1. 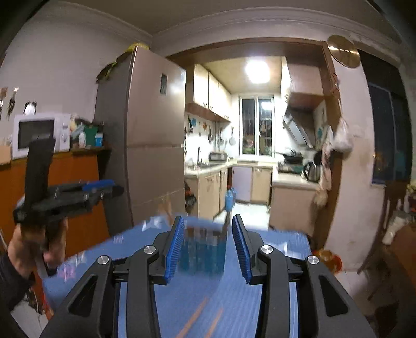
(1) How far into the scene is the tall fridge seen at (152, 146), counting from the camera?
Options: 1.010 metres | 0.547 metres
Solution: 1.010 metres
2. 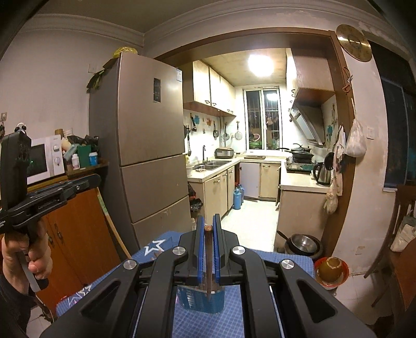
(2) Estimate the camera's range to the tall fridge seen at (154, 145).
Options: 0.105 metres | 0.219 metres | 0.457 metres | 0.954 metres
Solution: 0.954 metres
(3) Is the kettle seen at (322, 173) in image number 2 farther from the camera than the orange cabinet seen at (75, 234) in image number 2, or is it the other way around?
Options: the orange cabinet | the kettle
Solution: the kettle
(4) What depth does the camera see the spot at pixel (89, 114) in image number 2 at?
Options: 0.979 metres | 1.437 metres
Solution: 0.979 metres
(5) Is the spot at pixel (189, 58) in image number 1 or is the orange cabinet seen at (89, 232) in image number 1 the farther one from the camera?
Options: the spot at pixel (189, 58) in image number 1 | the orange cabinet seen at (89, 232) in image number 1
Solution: the spot at pixel (189, 58) in image number 1
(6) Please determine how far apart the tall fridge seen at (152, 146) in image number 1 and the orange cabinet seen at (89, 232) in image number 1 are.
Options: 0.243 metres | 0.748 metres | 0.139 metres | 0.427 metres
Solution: 0.748 metres
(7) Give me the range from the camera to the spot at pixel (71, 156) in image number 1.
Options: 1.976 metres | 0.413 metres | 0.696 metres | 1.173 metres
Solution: 0.696 metres
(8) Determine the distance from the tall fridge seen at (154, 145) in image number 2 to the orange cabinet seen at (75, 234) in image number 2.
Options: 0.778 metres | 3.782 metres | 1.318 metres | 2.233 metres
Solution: 0.778 metres
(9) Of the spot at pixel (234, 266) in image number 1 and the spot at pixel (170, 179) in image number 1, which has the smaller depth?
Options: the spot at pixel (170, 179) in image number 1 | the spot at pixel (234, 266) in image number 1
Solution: the spot at pixel (234, 266) in image number 1
